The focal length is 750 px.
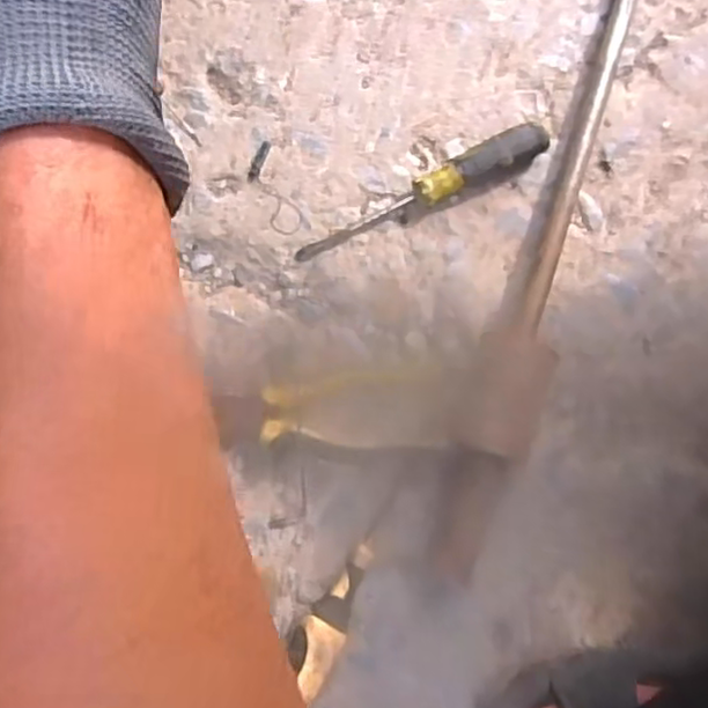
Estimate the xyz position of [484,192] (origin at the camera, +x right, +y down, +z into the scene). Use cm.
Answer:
(9.4, -12.3, 56.7)

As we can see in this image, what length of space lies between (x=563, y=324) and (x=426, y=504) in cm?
16.1

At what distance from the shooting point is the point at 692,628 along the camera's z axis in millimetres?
553

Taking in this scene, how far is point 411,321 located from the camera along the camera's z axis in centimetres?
55.0

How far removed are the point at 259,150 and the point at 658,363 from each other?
0.32 m

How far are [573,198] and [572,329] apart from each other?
0.308 ft

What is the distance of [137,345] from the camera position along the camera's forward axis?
5.50 inches

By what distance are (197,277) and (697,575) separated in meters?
0.40

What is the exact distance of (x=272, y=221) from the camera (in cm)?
54.7

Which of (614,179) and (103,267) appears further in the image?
(614,179)

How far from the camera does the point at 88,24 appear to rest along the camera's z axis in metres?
0.13

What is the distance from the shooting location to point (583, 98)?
1.858 ft

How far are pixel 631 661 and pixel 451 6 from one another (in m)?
0.48

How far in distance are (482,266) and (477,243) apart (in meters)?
0.02

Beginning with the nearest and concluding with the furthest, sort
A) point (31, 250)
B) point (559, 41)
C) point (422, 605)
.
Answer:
point (31, 250) < point (422, 605) < point (559, 41)

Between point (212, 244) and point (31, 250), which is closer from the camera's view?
point (31, 250)

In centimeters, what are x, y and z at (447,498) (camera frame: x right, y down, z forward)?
(6.0, 9.5, 54.2)

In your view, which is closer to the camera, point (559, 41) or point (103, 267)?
point (103, 267)

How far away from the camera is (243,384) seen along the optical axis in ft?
1.75

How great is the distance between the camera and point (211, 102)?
55.2cm

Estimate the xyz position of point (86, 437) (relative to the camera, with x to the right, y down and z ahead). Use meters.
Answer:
(-0.048, 0.014, 0.130)

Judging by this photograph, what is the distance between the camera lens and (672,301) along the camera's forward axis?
1.886 ft

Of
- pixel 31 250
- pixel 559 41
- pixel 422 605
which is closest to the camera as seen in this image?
pixel 31 250
